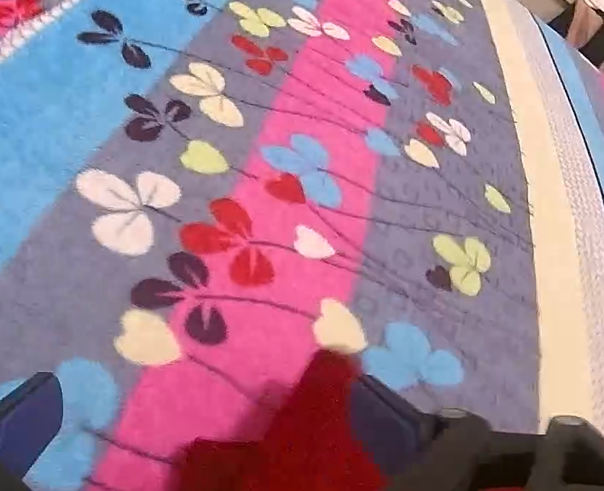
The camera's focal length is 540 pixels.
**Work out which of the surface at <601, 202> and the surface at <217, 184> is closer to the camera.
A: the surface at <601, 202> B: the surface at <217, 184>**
B

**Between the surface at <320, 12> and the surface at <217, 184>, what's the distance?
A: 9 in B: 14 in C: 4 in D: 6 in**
B

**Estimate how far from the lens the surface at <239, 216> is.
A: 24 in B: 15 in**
B

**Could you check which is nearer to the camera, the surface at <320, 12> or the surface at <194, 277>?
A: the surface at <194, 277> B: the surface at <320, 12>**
A

